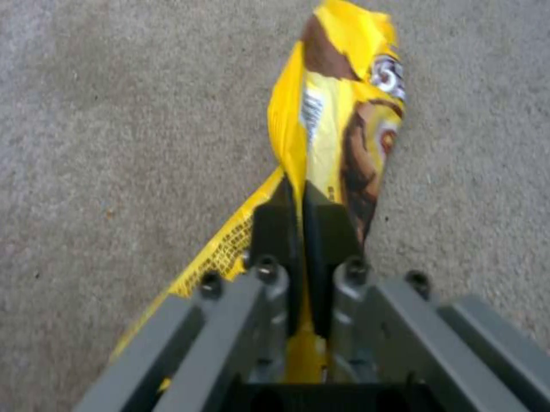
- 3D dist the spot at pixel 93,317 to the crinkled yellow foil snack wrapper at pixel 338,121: 13.3 centimeters
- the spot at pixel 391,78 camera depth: 16.2 centimeters
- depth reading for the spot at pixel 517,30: 19.0 centimeters
